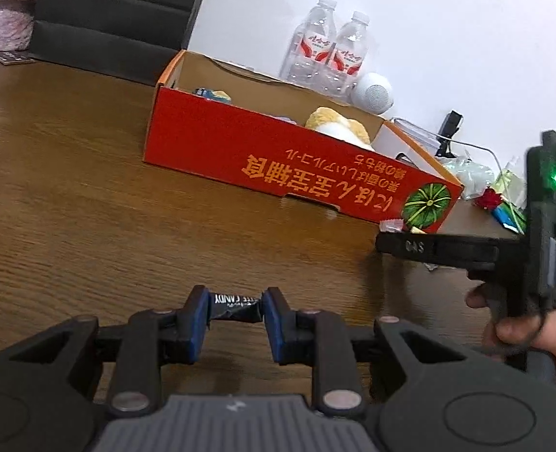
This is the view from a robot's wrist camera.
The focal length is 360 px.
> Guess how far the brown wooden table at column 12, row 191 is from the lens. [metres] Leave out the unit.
0.194
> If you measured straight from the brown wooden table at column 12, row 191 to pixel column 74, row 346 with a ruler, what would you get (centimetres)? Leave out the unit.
18.3
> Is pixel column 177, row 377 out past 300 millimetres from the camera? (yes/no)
no
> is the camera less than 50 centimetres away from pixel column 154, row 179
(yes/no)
yes
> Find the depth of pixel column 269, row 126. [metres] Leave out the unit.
0.285
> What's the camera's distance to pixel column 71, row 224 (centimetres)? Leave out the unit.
19.6
